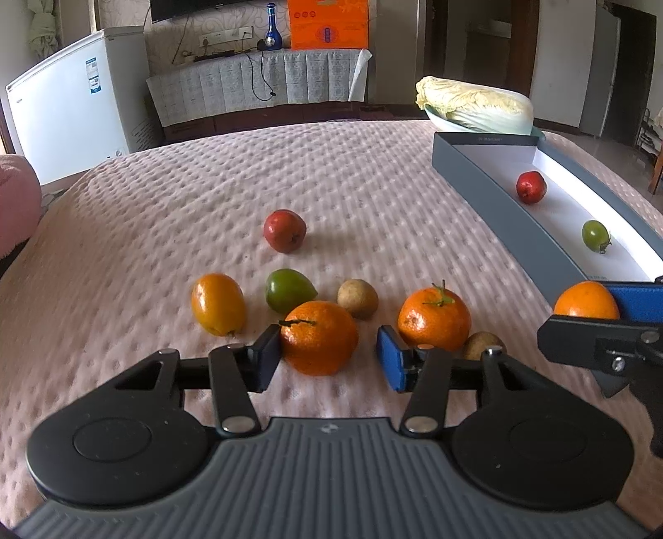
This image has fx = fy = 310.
Find the distance between the tangerine at (x=319, y=338) and the camera. The tangerine at (x=319, y=338) has a depth from the camera of 0.139 meters.
From the camera, how far is point (x=424, y=39)? From the viewpoint of this photo, point (x=424, y=39) is 1.644 meters away.
How far does the tangerine at (x=319, y=338) sit from point (x=424, y=39)? A string stretched from point (x=424, y=39) to the tangerine at (x=319, y=338) would measure 2.246 meters.
Point (x=280, y=445) and point (x=138, y=50): distance? Point (x=280, y=445) and point (x=138, y=50) sit about 2.119 meters from each other.
Which is farther out, point (x=320, y=229) or point (x=138, y=50)? Given point (x=320, y=229) and point (x=138, y=50), the farther one from the lens is point (x=138, y=50).
Does point (x=280, y=445) fall at a range of less than 0.1 meters from the camera? yes
Guess how far point (x=349, y=109) is from the lens. The camera sees point (x=349, y=109) at a depth of 1.616 meters.
